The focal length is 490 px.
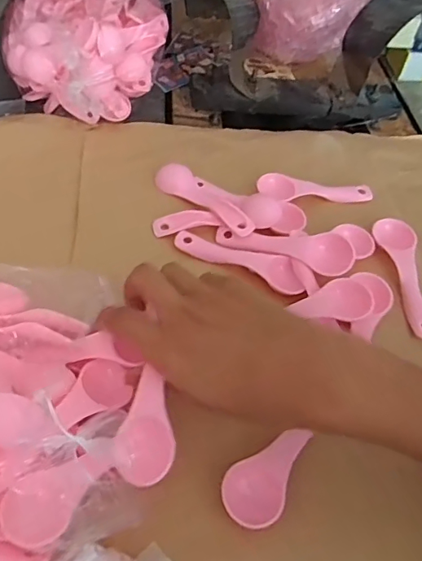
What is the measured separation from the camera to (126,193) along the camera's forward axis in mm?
451

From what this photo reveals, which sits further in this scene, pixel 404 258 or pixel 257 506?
pixel 404 258

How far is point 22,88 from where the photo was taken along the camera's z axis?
19.37 inches

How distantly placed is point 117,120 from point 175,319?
0.938 feet

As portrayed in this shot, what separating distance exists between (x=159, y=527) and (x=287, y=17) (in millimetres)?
485

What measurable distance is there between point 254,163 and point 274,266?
154 millimetres

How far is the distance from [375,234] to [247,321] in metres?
0.210

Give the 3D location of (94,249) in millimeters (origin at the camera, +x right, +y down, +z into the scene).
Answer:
(-96, -27, 400)

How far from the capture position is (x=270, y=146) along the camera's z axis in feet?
1.710

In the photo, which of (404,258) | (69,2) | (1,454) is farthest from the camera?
(69,2)

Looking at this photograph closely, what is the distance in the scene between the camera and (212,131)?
522 millimetres

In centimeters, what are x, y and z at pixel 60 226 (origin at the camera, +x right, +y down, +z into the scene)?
(-12.9, -4.7, 41.3)

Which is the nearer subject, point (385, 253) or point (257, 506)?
point (257, 506)

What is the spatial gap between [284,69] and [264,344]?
449mm

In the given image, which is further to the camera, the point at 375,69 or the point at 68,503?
the point at 375,69

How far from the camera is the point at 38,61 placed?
1.489 feet

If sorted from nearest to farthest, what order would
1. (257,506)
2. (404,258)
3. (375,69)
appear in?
(257,506) < (404,258) < (375,69)

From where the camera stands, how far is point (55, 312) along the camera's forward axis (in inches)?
13.49

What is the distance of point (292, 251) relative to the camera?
41.3 cm

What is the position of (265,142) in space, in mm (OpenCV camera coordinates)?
(59, -149, 522)

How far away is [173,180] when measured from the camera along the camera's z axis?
17.98 inches

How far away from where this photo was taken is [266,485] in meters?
0.324

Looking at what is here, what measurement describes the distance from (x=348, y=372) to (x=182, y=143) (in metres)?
0.324
